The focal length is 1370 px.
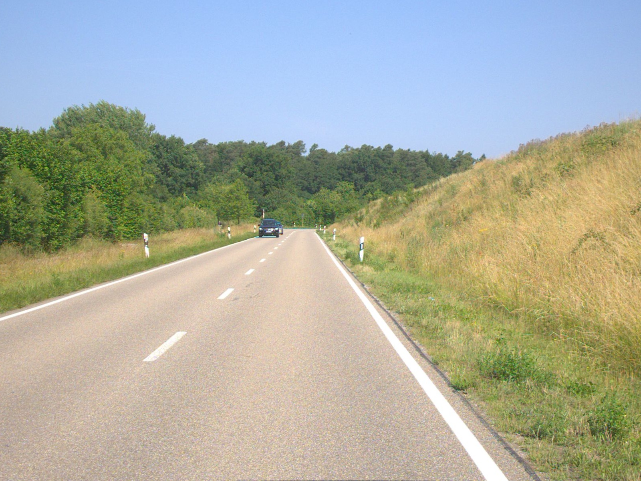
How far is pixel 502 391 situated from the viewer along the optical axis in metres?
12.1

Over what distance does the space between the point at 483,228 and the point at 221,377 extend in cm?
3137

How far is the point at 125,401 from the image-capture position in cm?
1132

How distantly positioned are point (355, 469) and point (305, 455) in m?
0.57

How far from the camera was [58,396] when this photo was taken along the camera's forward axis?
38.3 ft

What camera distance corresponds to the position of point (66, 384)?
12.6 m

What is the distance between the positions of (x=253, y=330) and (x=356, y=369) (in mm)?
5023

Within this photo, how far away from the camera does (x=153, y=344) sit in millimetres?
16505

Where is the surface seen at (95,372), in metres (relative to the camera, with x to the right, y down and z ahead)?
(-2.20, 1.29, 13.47)

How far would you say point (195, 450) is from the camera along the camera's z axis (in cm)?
897

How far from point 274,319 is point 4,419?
11.0 metres

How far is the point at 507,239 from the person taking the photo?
3299 cm

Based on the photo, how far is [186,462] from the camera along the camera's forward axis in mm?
8601

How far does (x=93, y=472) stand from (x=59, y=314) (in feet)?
44.5

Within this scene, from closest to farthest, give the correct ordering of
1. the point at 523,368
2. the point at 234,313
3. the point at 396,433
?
the point at 396,433 → the point at 523,368 → the point at 234,313

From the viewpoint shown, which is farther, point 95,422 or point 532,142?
point 532,142

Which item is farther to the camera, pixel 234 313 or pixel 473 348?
pixel 234 313

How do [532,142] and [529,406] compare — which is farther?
[532,142]

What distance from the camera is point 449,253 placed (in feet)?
131

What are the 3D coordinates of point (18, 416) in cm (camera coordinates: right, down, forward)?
(-230, 133, 1047)

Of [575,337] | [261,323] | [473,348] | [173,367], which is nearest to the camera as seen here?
[173,367]

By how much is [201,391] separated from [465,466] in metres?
4.18

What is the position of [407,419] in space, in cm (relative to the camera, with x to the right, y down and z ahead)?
(66, 135, 1040)
